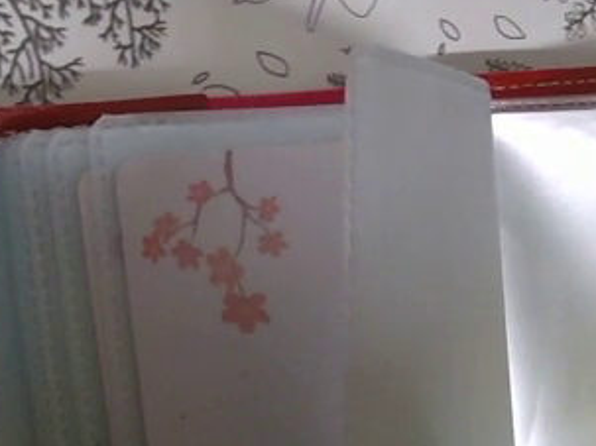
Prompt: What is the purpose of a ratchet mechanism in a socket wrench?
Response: It allows the handle to swing back freely while turning the fastener in only one direction.

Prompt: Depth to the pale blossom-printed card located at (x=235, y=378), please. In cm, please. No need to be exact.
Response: 10 centimetres

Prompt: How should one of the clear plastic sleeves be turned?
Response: Gently, by its free edge.

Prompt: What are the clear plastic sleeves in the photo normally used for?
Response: They are normally used to hold and protect cards or similar flat items.

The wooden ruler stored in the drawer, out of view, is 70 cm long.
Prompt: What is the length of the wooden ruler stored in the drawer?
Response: The wooden ruler is 70 cm long.

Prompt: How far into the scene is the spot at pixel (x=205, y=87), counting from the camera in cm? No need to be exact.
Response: 11 centimetres

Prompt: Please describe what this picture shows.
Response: The picture shows an open red-edged holder with clear plastic sleeves, one containing a pale card printed with a branch of blossoms, lying on a white surface patterned with dark leaves and branches.

